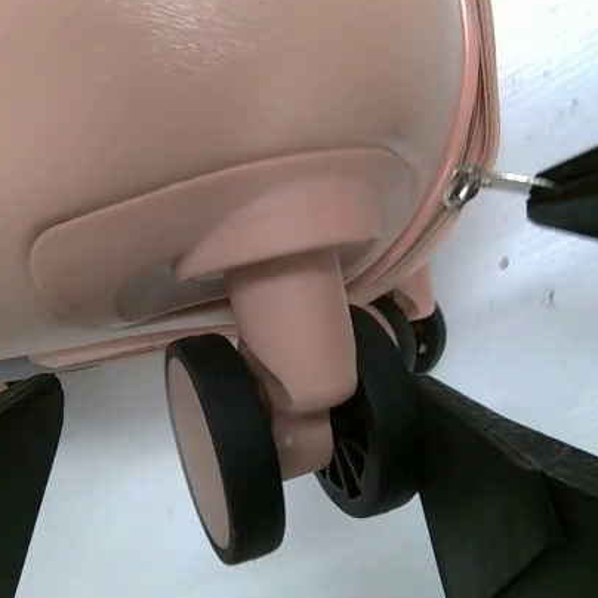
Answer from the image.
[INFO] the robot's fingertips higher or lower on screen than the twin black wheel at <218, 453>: higher
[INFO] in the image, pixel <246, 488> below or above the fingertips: below
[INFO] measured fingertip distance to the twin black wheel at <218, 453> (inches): 1.3
